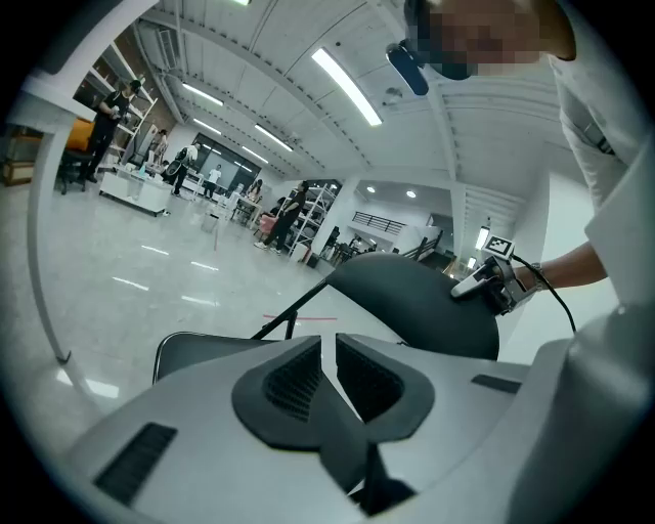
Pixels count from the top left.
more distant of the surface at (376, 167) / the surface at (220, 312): the surface at (376, 167)
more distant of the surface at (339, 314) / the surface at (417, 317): the surface at (339, 314)
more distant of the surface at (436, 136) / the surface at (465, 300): the surface at (436, 136)
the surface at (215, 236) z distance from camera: 2.08 m
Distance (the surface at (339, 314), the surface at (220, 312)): 1.37 m
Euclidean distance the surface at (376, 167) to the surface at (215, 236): 3.64 m
